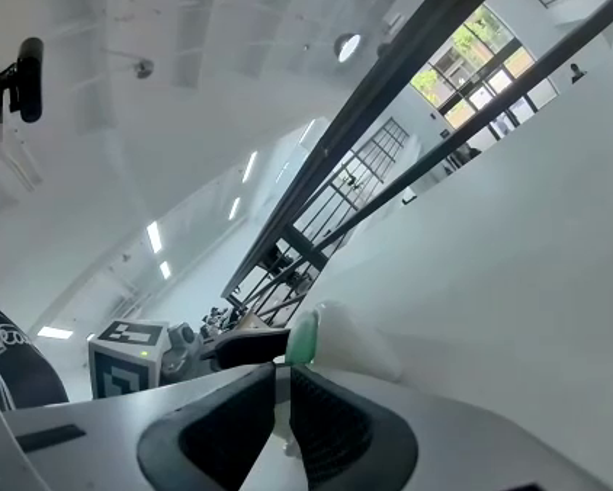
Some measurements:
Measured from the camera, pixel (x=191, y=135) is 9.6 feet away.
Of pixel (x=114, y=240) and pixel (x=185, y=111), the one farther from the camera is pixel (x=185, y=111).
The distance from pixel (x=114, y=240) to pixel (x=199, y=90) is 9.9 feet.
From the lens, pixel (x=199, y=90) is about 10.5 feet away.
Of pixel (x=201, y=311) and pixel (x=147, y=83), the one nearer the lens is pixel (x=147, y=83).
